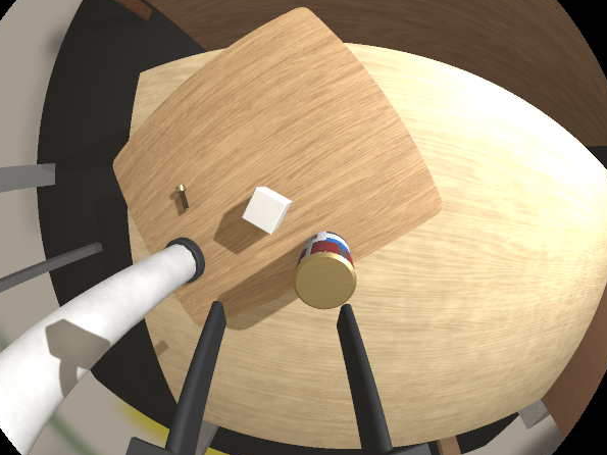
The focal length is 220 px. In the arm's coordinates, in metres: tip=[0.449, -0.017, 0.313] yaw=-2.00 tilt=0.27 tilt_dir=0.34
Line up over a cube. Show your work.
Cube: pixel (266, 209)
Going straight down, the gripper lands at: (309, 235)
Gap right in the image ≈ -0.057 m
Gap up in the image ≈ 0.044 m
Image right, in the arm's axes = (cos(yaw), sin(yaw)) = (cos(-2.00), sin(-2.00)) = (-0.416, -0.909)
Image up, in the arm's axes = (-sin(yaw), cos(yaw)) = (0.909, -0.416)
Move = gap right * image right + gap up * image up = -0.057 * (-0.416, -0.909) + 0.044 * (0.909, -0.416) = (0.064, 0.034) m
Target = tip + move = (0.449, -0.017) + (0.064, 0.034) = (0.513, 0.017) m
Distance to move = sqrt(0.064^2 + 0.034^2) = 0.072 m
Already lined up (within 0.02 m)? 0.072 >= 0.02, so no
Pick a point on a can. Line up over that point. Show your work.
Can: pixel (324, 271)
Going straight down, the gripper lands at: (309, 235)
Gap right in the image ≈ 0.026 m
Gap up in the image ≈ -0.012 m
Image right, in the arm's axes = (cos(yaw), sin(yaw)) = (cos(-2.00), sin(-2.00)) = (-0.416, -0.909)
Image up, in the arm's axes = (-sin(yaw), cos(yaw)) = (0.909, -0.416)
Move = gap right * image right + gap up * image up = 0.026 * (-0.416, -0.909) + (-0.012) * (0.909, -0.416) = (-0.022, -0.019) m
Target = tip + move = (0.449, -0.017) + (-0.022, -0.019) = (0.427, -0.036) m
Distance to move = sqrt((-0.022)^2 + (-0.019)^2) = 0.029 m
Already lined up (within 0.02 m)? 0.029 >= 0.02, so no
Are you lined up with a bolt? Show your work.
Bolt: pixel (183, 196)
Going straight down, the gripper lands at: (309, 235)
Gap right in the image ≈ -0.225 m
Gap up in the image ≈ 0.057 m
Image right, in the arm's axes = (cos(yaw), sin(yaw)) = (cos(-2.00), sin(-2.00)) = (-0.416, -0.909)
Image up, in the arm's axes = (-sin(yaw), cos(yaw)) = (0.909, -0.416)
Move = gap right * image right + gap up * image up = -0.225 * (-0.416, -0.909) + 0.057 * (0.909, -0.416) = (0.145, 0.181) m
Target = tip + move = (0.449, -0.017) + (0.145, 0.181) = (0.594, 0.164) m
Distance to move = sqrt(0.145^2 + 0.181^2) = 0.232 m
Lined up (within 0.02 m)? 0.232 >= 0.02, so no
